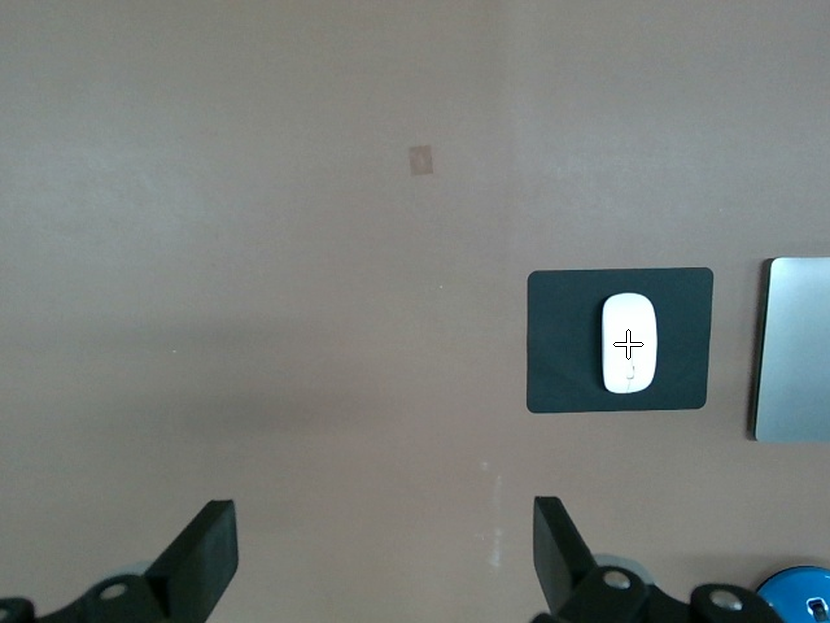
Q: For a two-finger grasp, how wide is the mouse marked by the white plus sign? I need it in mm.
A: ~60 mm
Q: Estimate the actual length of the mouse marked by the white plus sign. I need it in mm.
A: ~109 mm
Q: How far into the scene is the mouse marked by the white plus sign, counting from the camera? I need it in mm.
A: ~543 mm
